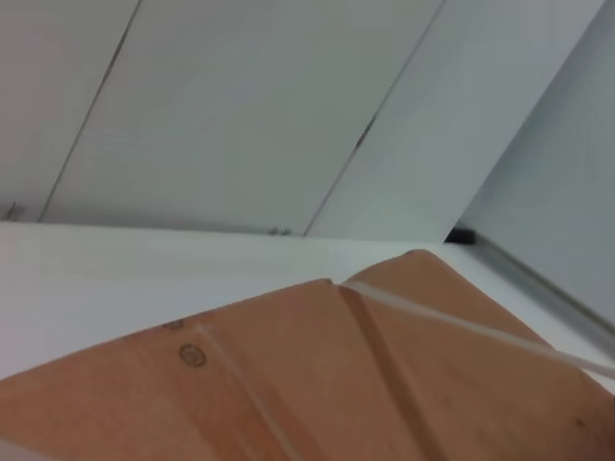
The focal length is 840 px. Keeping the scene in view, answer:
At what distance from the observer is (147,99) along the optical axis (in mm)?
784

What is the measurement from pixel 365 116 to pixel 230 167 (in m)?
0.194

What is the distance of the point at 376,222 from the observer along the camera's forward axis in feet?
3.894

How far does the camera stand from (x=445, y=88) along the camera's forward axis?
1.083 meters

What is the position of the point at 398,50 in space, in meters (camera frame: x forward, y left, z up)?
(0.972, -0.105, 0.209)

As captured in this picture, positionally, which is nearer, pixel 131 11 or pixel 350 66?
pixel 131 11

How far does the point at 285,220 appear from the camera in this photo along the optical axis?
3.438 ft

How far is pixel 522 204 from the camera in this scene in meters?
1.336

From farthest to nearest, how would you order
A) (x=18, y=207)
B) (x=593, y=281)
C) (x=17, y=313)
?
(x=593, y=281) > (x=18, y=207) > (x=17, y=313)

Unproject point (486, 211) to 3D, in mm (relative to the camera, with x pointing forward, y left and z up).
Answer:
(1380, -288, 32)

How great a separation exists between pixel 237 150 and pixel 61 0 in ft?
0.956

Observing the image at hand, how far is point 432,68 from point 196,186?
341 mm

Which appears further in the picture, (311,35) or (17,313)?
(311,35)

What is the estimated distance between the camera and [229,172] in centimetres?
92.4

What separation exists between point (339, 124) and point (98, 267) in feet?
1.185

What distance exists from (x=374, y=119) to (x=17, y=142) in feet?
1.511

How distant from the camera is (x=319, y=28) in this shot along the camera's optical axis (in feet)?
2.847

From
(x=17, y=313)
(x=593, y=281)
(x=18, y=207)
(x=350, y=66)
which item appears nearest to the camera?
(x=17, y=313)

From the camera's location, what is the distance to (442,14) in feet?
3.218

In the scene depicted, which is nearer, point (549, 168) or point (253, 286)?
point (253, 286)

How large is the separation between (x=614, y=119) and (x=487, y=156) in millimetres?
177

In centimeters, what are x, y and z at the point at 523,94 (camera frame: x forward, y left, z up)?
(121.9, -30.7, 19.5)

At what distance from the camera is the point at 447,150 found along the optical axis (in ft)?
3.901
